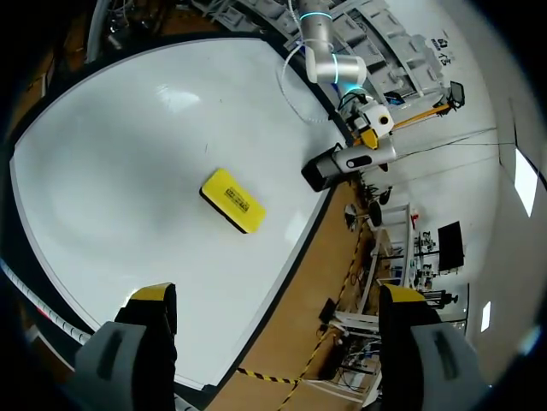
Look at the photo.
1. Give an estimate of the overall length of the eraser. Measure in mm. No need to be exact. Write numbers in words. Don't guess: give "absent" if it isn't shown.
one hundred twelve millimetres
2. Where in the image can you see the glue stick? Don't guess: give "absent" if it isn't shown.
absent
